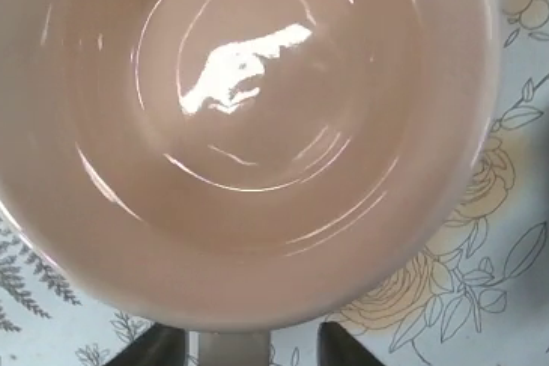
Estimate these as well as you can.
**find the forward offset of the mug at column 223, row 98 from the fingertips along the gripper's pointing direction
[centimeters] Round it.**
3 cm.

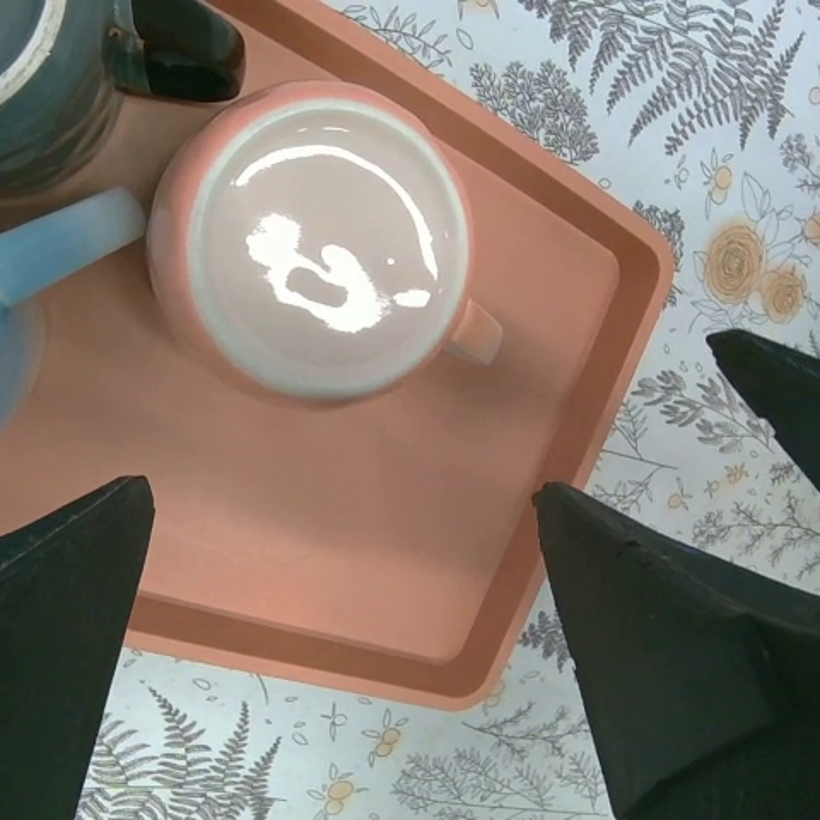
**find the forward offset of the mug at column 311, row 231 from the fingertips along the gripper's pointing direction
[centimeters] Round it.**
5 cm.

